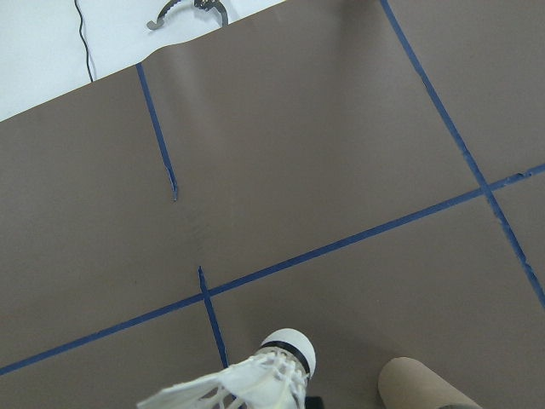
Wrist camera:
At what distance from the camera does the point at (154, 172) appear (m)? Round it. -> 0.61
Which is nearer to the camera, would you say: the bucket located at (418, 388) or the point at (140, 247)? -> bucket located at (418, 388)
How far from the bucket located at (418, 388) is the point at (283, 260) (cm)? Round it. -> 23
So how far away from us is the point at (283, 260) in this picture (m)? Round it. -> 0.54
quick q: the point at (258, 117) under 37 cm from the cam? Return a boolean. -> False
